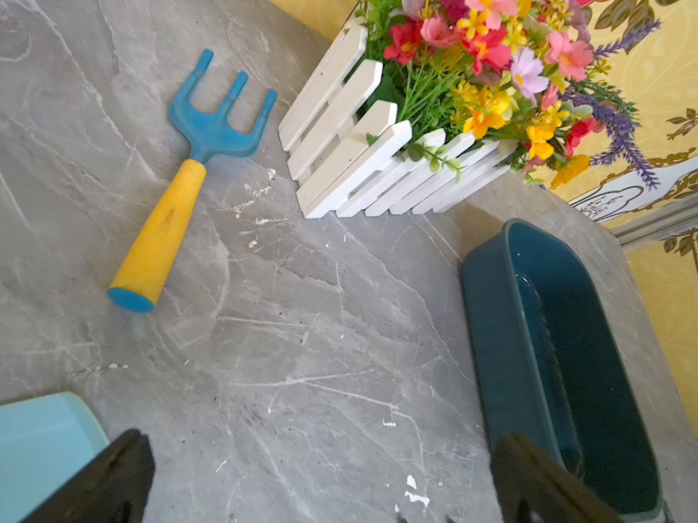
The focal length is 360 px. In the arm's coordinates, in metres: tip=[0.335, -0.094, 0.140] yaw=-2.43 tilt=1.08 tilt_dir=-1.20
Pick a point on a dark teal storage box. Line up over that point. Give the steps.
Dark teal storage box: pixel (556, 394)
Spot straight below the gripper: (186, 457)
Offset right in the picture ≈ 0.391 m
Offset up in the picture ≈ 0.059 m
Picture right, in the arm's axes = (cos(yaw), sin(yaw)) = (cos(-2.43), sin(-2.43)) = (-0.757, -0.653)
Picture up, in the arm's axes = (-sin(yaw), cos(yaw)) = (0.653, -0.757)
Move = offset right × picture right + offset up × picture up = 0.391 × (-0.757, -0.653) + 0.059 × (0.653, -0.757) = (-0.257, -0.300) m
Goal = tip + move = (0.335, -0.094) + (-0.257, -0.300) = (0.078, -0.394) m
Length of the move = √((-0.257)² + (-0.300)²) = 0.395 m
Lined up already (within 0.02 m)? 0.395 ≥ 0.02, so no
